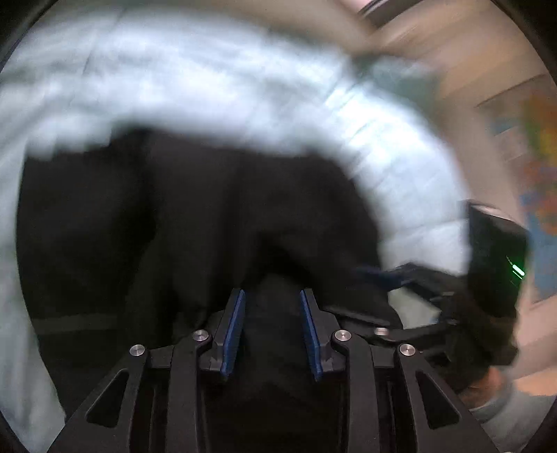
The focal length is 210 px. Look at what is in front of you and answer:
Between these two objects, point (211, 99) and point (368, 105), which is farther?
point (368, 105)

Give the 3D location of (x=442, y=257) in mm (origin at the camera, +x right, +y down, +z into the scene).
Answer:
(467, 56, 465)

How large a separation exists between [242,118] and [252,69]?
0.166 metres

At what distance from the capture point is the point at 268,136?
0.320 metres

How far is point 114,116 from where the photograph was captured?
0.577ft

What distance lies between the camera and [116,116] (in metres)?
0.177

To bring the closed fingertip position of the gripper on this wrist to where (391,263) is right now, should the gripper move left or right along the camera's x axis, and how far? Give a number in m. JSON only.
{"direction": "right", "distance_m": 0.255}

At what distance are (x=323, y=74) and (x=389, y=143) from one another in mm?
283

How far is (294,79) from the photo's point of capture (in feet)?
1.339

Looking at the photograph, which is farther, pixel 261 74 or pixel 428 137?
pixel 428 137

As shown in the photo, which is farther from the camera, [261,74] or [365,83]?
[365,83]

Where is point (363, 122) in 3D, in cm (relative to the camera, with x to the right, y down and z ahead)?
(26.0, -34.1, 53.1)

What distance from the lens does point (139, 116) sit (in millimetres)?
197

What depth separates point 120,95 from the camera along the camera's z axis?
0.599 ft

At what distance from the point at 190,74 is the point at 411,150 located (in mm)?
610

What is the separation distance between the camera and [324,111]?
0.441 meters

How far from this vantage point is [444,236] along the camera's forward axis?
1.579 feet

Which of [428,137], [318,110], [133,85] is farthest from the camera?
[428,137]

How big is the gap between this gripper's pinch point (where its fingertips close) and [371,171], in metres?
0.464

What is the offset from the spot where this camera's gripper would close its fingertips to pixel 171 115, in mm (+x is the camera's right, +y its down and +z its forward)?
(-136, -194, 94)

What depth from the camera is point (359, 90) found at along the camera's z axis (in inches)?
22.62

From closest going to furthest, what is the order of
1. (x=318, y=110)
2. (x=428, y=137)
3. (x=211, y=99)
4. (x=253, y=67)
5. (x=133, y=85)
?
(x=133, y=85) < (x=211, y=99) < (x=253, y=67) < (x=318, y=110) < (x=428, y=137)

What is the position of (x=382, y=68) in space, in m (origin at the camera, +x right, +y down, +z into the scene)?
(0.396, -0.626, 0.533)

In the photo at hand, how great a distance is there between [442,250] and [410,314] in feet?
0.712

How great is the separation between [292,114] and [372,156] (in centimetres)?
25.4

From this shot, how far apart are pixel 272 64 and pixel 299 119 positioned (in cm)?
17.4
